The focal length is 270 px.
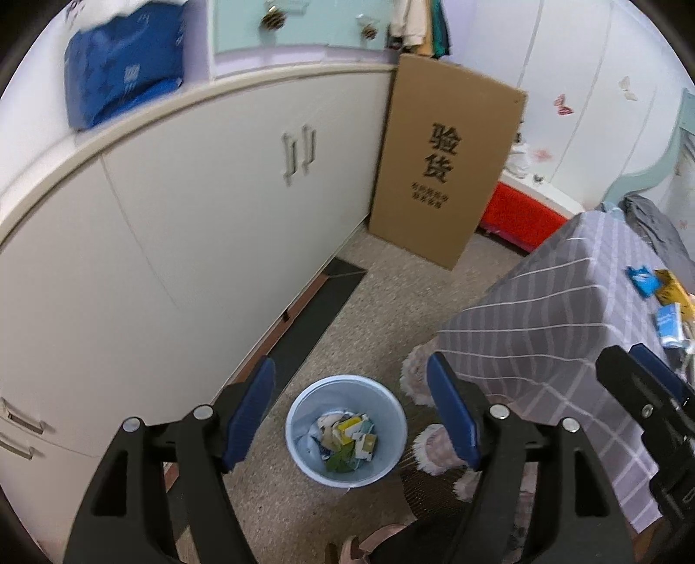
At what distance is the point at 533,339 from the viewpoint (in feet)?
0.871

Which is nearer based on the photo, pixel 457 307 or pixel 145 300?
pixel 145 300

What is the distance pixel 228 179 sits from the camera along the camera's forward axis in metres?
0.392

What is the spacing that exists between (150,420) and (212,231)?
43.6 centimetres

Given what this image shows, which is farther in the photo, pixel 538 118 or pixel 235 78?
pixel 538 118

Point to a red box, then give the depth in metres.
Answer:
[521,213], 1.105 metres

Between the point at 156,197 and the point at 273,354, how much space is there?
2.155ft

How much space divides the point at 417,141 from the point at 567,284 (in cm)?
79.3

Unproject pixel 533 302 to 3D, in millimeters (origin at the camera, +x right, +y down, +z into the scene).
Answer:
(225, 15, 272)

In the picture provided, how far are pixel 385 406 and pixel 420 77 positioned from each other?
0.961 meters

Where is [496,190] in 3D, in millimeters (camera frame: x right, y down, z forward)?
(716, -484, 1096)

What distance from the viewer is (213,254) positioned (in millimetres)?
448

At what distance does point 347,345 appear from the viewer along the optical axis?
0.884 m

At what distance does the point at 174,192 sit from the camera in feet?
1.005

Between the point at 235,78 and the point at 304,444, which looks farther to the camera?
the point at 304,444

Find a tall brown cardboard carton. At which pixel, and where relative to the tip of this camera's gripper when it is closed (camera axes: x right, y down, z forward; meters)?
[443,165], offset (0.336, -0.480, 0.708)

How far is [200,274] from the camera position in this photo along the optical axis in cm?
43.6

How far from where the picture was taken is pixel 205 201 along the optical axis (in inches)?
14.59

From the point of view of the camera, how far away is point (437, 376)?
0.326 feet
